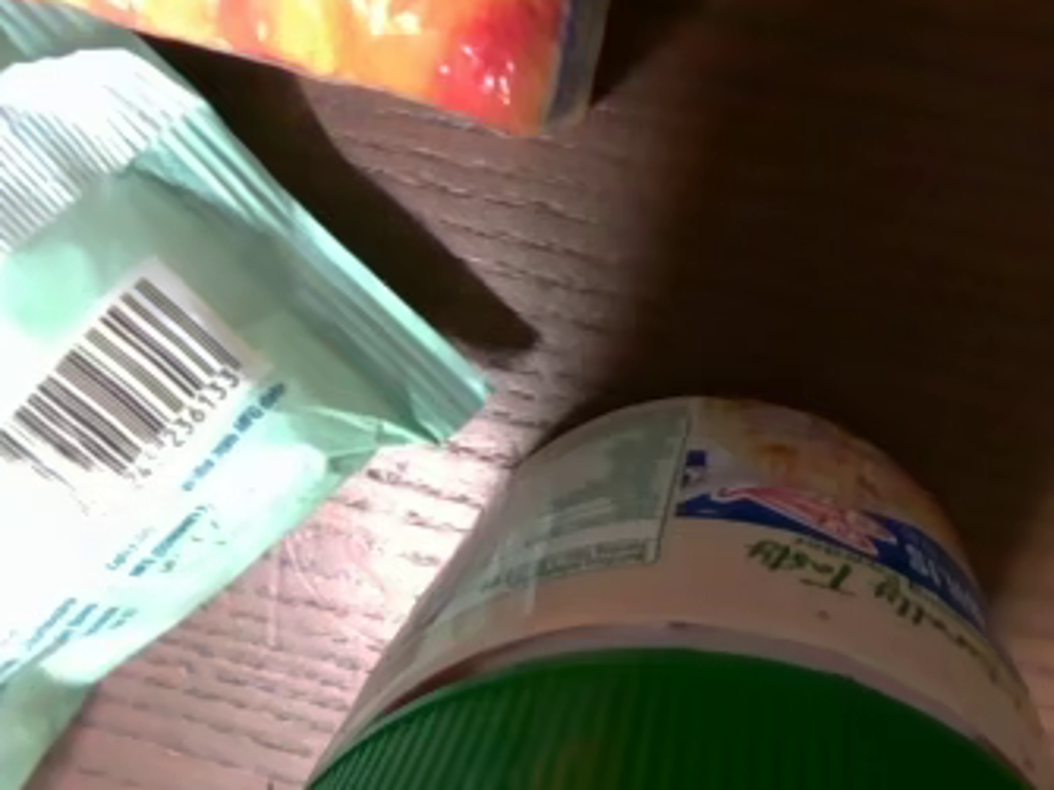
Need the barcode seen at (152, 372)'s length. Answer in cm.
2.3 centimetres.
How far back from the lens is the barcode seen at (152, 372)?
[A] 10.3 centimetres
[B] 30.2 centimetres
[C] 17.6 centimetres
[A]
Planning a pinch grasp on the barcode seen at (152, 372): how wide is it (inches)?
0.5 inches.
